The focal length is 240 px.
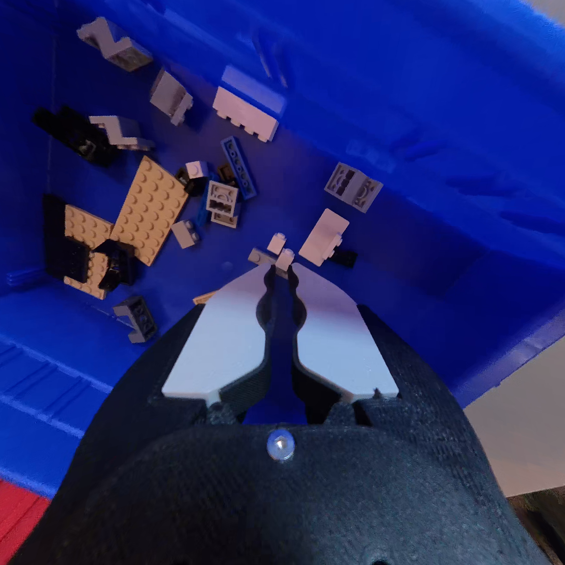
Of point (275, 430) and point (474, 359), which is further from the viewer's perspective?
point (474, 359)

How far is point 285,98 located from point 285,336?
0.14 metres

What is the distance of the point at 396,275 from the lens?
148 millimetres

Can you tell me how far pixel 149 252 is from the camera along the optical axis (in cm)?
16.2

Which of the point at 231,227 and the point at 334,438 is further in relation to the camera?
the point at 231,227

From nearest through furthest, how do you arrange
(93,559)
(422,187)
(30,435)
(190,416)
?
1. (93,559)
2. (190,416)
3. (422,187)
4. (30,435)

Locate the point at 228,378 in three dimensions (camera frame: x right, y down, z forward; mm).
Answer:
(-15, 27, 67)

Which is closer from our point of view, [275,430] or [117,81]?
[275,430]

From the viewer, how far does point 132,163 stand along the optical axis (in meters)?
0.14

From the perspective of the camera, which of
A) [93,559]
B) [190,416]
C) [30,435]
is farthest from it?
[30,435]

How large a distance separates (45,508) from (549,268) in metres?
0.39

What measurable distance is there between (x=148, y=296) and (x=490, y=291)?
221mm

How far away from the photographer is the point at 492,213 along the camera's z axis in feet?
0.28

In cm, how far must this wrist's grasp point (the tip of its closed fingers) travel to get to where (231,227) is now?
4.2

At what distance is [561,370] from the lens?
0.16 meters

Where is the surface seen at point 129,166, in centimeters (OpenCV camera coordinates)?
(-9.4, -7.2, 14.6)

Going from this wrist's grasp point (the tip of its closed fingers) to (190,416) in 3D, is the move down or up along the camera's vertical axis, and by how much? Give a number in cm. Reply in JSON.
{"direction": "down", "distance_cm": 4.2}

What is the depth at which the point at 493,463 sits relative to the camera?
20.2 centimetres

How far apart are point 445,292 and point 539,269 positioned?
0.148ft

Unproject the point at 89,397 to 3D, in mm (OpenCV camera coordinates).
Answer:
(-122, 73, 150)

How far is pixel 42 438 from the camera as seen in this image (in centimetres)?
12.7

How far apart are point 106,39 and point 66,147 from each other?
0.06 metres

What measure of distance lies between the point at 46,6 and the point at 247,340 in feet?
0.62

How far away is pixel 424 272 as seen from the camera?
0.14 meters

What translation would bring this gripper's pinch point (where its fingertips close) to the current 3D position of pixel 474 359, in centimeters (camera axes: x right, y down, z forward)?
(9.4, 4.7, -2.9)

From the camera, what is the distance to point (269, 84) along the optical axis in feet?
0.28

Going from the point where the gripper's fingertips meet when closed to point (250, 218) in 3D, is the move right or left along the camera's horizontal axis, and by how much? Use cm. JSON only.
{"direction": "left", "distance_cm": 1.9}
